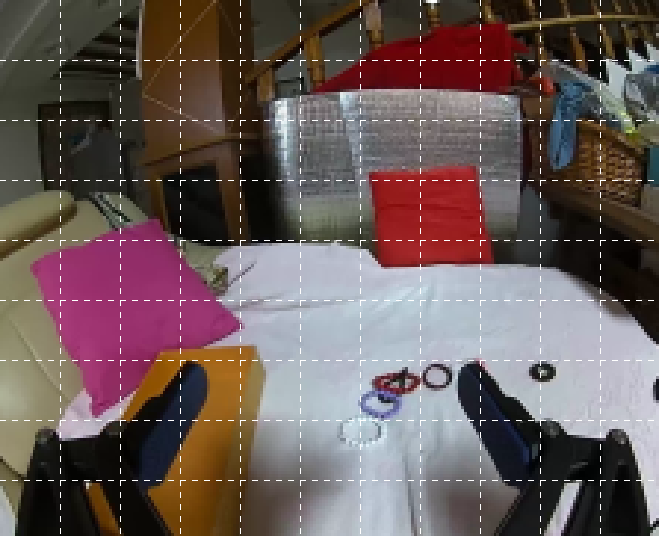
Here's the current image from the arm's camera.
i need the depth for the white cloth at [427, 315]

~59.3 cm

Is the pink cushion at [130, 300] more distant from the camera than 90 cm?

no

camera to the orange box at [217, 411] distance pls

~39.3 cm

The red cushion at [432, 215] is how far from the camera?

~93.8 cm

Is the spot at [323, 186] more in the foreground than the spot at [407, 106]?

no

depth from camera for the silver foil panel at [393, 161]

~103.7 cm

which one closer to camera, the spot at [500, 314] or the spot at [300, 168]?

the spot at [500, 314]

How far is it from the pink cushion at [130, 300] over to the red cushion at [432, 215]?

~90.1 cm

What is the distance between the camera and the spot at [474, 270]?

~75.7 cm

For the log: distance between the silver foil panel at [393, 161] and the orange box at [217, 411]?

~98.4 cm

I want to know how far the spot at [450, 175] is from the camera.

~97.7 cm

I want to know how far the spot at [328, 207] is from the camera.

~115.8 cm

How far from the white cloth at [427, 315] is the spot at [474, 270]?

~27.5 cm

